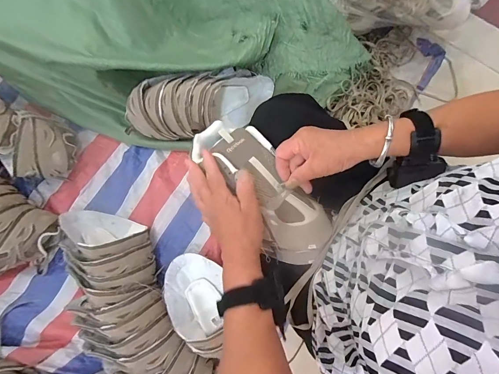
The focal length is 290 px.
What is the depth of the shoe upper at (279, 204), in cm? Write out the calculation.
Edge pixels: (210, 124), (315, 259)
True size ~ 24.6 cm
Size in pixels = sqrt((315 - 210)**2 + (259 - 124)**2) = 171 px
Depth = focal length * true size / size in pixels = 290 * 24.6 / 171 = 41.7 cm
